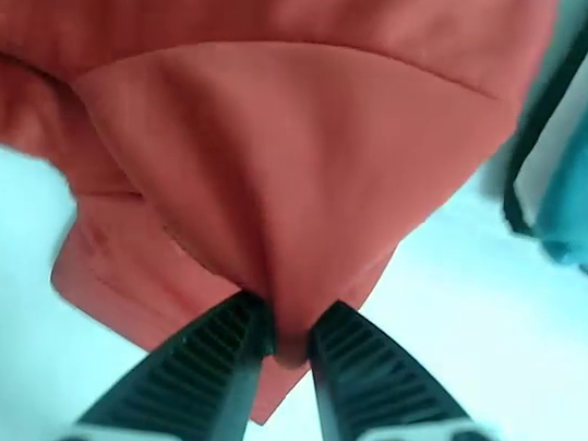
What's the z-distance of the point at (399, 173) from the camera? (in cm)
13.0 cm
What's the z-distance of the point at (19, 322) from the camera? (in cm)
20.5 cm
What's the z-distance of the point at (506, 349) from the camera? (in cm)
22.0 cm
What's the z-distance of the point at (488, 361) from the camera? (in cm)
22.1 cm
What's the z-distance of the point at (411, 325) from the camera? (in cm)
21.5 cm
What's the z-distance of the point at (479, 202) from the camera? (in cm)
20.5 cm
